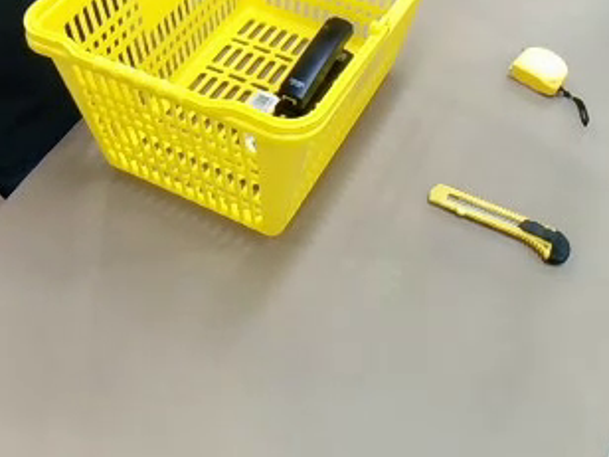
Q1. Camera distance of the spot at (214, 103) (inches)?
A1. 18.9 in

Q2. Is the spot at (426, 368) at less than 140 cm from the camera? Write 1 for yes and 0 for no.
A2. 1

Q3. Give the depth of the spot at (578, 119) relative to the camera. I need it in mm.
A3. 769 mm

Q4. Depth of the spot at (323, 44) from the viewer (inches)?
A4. 28.3 in

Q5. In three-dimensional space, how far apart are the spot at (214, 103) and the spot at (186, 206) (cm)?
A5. 19.6 cm

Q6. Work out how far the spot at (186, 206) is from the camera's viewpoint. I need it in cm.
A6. 65.9 cm

